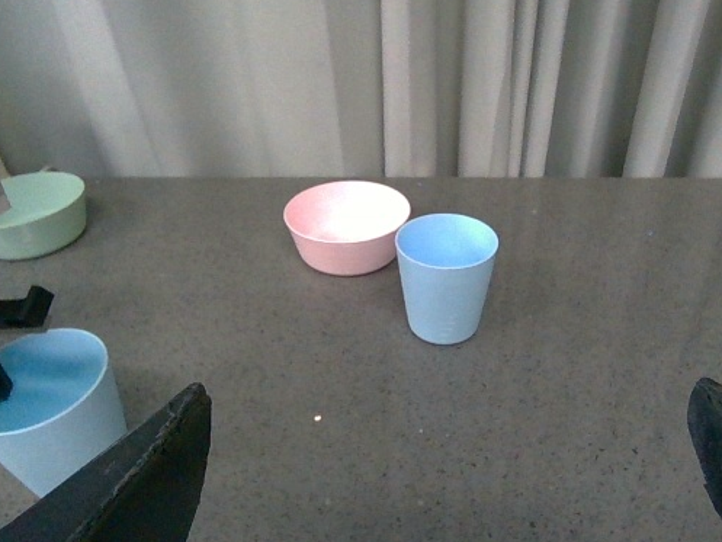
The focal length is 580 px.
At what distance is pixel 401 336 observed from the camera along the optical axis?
470 millimetres

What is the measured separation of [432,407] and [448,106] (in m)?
0.405

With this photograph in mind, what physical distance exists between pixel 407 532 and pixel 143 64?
1.930ft

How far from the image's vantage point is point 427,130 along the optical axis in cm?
68.8

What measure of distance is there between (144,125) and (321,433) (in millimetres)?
492

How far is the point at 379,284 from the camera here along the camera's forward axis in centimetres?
53.2

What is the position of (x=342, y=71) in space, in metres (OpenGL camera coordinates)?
(-0.021, 0.226, -0.657)

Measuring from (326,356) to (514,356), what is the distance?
147mm

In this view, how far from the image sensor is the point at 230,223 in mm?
640

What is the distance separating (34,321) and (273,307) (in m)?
0.215

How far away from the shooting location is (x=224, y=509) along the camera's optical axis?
1.142 ft

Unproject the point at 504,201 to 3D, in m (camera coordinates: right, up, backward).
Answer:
(0.167, 0.081, -0.662)

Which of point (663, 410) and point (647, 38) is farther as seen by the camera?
point (647, 38)

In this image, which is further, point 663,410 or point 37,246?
point 37,246

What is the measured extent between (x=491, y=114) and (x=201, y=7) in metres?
0.343

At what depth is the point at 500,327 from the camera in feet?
1.552

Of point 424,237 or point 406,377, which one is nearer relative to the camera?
point 406,377

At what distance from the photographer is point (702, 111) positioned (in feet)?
2.169

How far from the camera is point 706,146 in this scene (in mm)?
670

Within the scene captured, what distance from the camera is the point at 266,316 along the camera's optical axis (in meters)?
0.500

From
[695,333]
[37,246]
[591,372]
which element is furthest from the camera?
[37,246]

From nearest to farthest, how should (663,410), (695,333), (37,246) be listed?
(663,410), (695,333), (37,246)

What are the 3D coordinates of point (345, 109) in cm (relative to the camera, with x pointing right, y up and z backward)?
(-1.8, 19.0, -68.4)
